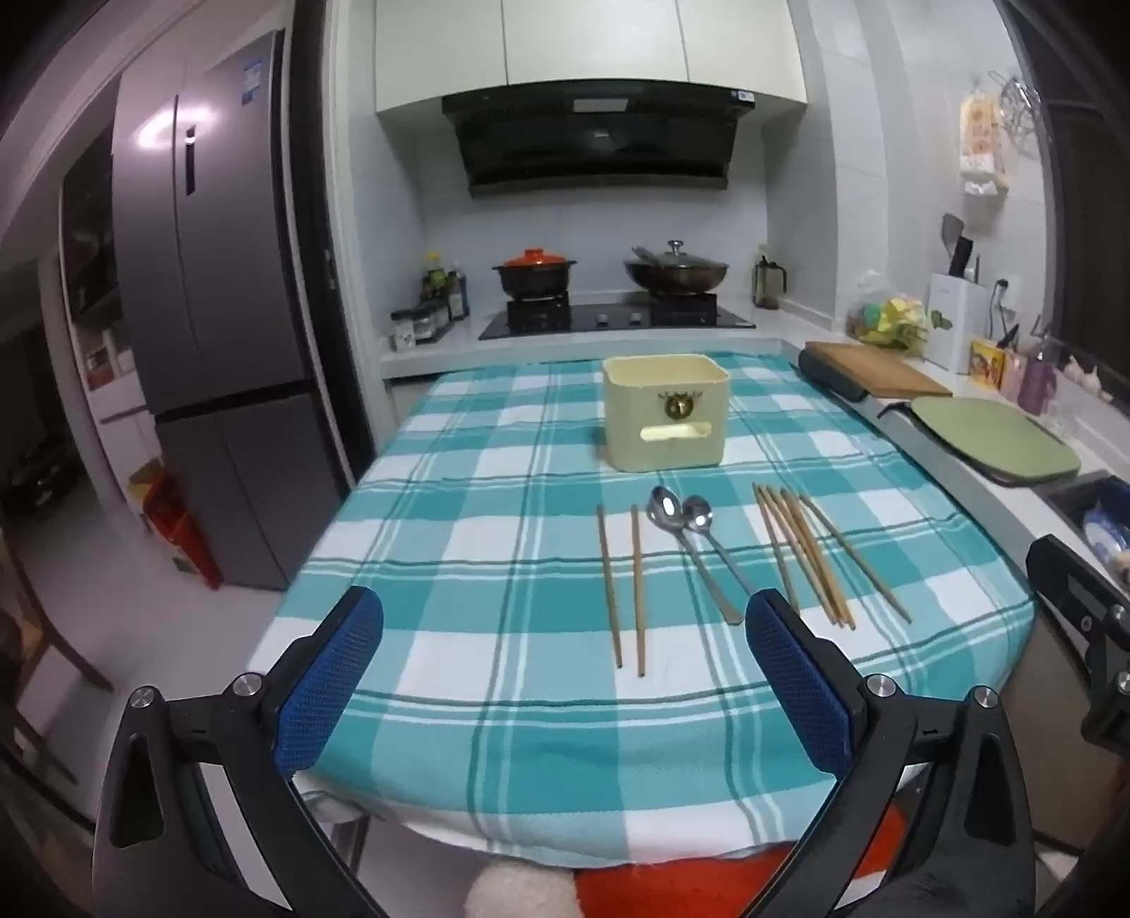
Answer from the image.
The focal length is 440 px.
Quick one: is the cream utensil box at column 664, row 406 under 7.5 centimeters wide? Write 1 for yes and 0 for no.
0
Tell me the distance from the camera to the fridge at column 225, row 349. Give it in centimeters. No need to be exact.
Roughly 93 centimeters from the viewpoint.
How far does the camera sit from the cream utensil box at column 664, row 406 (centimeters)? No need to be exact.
Estimated at 53 centimeters.
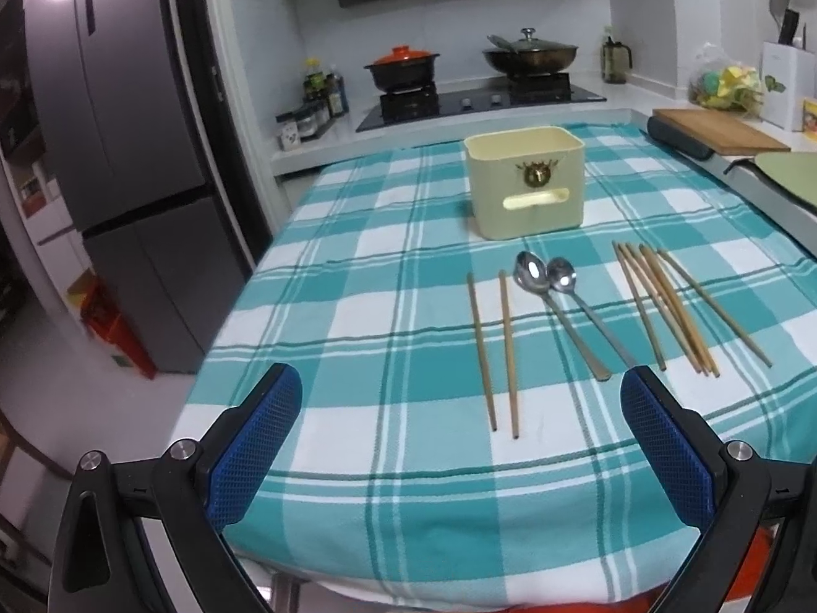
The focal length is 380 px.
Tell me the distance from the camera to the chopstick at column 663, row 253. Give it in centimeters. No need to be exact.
Roughly 46 centimeters from the viewpoint.
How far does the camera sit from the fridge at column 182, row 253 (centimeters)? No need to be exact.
Estimated at 103 centimeters.
